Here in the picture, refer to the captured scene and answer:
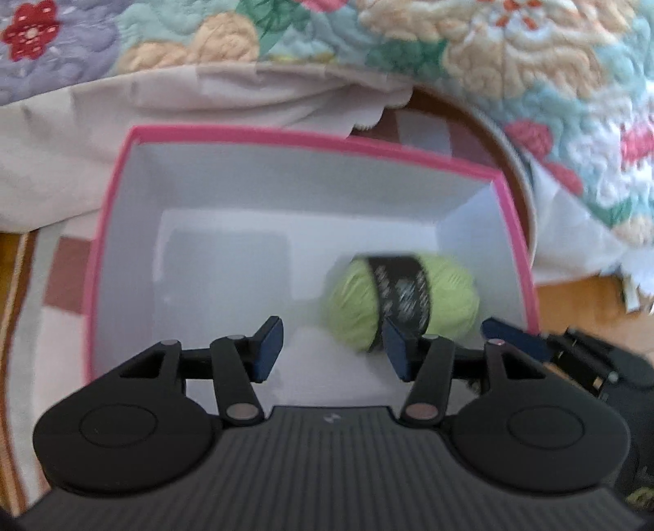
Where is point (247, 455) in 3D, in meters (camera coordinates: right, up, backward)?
(-0.016, -0.039, -0.048)

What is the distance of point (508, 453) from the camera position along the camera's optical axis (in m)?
0.043

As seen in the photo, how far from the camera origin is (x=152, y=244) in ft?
0.695

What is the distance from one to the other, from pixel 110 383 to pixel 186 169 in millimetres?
164

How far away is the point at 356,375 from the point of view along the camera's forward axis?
0.775 feet

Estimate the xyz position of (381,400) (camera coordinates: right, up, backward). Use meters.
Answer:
(0.045, -0.126, -0.238)

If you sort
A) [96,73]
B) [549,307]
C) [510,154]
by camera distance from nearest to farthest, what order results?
[96,73], [510,154], [549,307]

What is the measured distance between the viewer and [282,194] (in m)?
0.234

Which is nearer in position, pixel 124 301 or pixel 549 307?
pixel 124 301

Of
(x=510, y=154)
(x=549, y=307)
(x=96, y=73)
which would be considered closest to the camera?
(x=96, y=73)

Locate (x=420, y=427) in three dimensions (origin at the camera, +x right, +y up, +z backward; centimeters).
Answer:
(2.0, -3.8, -5.7)

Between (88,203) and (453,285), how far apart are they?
309mm

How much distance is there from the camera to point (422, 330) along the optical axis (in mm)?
199

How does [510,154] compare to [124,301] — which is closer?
[124,301]

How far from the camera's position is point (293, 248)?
25.8 centimetres

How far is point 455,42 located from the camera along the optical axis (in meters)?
0.141

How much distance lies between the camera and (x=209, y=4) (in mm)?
141

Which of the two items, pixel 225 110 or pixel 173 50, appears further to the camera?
pixel 225 110

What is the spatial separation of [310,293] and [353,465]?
0.666ft

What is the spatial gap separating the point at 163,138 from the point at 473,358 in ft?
0.639

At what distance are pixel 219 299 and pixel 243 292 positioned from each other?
0.019 meters

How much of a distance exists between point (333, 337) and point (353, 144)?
147mm

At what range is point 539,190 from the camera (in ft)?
0.746
